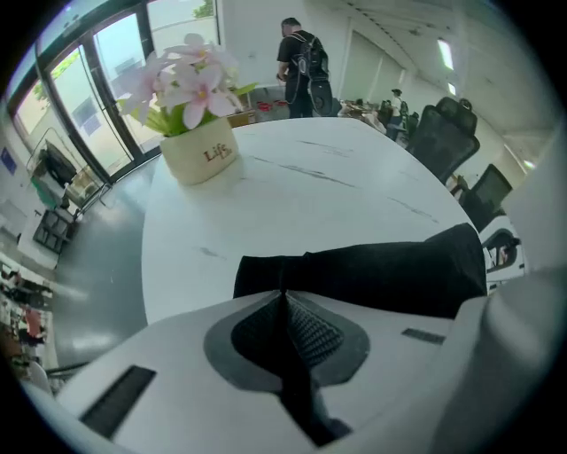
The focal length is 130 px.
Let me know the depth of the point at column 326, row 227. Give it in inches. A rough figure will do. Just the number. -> 6
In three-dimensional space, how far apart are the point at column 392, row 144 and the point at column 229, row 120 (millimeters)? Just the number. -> 1634
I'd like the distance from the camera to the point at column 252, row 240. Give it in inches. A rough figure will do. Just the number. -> 6
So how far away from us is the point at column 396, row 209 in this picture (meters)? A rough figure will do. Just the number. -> 0.18
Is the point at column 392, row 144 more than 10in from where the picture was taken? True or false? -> True
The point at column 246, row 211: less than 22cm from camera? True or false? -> True
